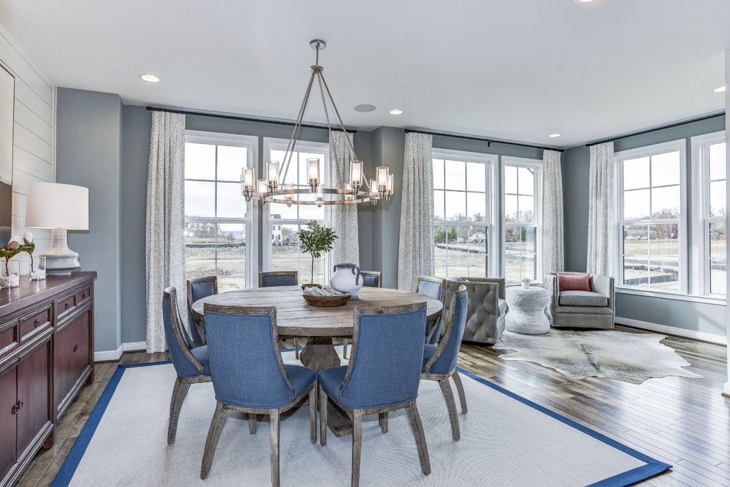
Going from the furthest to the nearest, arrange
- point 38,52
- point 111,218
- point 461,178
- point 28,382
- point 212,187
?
point 461,178
point 212,187
point 111,218
point 38,52
point 28,382

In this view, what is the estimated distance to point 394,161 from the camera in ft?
17.4

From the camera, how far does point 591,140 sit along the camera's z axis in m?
6.13

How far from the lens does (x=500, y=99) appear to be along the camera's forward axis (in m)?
4.29

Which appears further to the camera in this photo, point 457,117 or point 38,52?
point 457,117

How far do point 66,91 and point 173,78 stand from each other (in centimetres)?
118

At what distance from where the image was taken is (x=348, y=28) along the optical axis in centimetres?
283

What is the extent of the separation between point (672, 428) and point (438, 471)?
168 cm

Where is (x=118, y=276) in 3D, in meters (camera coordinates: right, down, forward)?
(-2.55, 0.34, 4.14)

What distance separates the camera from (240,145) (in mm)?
4914

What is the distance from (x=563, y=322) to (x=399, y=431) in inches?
152

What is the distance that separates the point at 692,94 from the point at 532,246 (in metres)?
2.97

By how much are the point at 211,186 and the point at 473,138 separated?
370 cm

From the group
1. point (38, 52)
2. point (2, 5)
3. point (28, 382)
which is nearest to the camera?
point (28, 382)

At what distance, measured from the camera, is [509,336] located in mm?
5129

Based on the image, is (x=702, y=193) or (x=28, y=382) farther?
(x=702, y=193)

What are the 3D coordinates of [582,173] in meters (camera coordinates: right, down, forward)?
(3.48, -1.13, 6.43)

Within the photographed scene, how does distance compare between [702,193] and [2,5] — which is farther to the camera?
[702,193]

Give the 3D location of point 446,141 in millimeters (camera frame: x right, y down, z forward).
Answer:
(1168, -1464, 5750)

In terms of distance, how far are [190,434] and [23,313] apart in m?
1.20

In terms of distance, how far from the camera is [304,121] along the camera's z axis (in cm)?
502

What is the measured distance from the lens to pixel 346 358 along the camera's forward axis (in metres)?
4.09

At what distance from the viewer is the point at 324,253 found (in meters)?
5.22
